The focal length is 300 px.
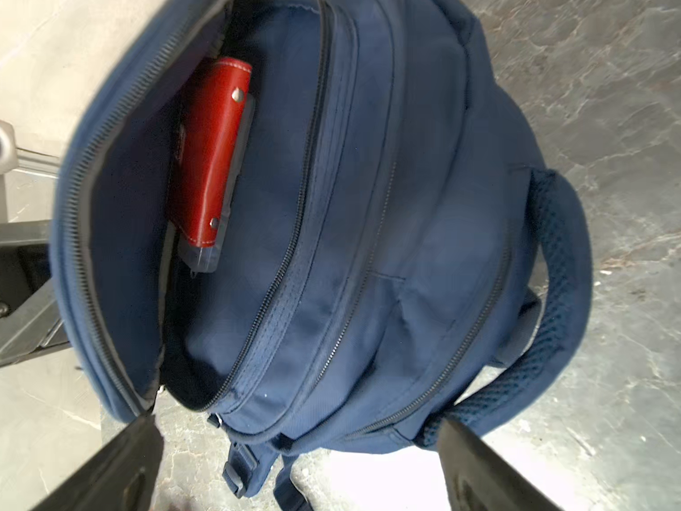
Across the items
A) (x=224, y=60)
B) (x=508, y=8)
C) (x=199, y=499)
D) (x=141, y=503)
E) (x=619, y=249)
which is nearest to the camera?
(x=141, y=503)

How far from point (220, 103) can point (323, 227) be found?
0.063m

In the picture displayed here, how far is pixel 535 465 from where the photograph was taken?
216 mm

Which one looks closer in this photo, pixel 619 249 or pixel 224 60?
pixel 224 60

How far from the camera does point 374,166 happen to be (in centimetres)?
11.7

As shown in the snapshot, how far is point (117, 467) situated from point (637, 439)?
26.1 cm

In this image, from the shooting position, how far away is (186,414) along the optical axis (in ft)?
1.333

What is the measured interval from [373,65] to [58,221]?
0.382ft

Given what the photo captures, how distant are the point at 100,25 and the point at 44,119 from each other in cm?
26.4

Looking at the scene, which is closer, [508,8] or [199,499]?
[508,8]

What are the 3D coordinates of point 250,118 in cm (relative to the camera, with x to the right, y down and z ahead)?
(-3.9, -5.5, 12.5)

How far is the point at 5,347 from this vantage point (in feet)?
0.394

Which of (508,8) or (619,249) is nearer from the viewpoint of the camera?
(619,249)

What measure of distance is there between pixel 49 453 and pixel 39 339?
2.274 feet

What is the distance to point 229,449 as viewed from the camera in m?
0.347

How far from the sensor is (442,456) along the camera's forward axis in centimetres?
9.9

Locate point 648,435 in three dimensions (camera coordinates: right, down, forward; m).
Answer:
(0.171, 0.095, 0.193)

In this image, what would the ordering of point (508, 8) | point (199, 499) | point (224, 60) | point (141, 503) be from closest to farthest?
point (141, 503)
point (224, 60)
point (508, 8)
point (199, 499)

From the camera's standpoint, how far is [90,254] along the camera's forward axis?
8.2cm

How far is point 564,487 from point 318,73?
26.7 cm

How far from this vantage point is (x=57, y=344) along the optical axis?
0.133 meters

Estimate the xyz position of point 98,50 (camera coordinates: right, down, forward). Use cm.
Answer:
(-35.7, -28.4, 40.0)

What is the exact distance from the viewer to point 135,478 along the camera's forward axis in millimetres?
73
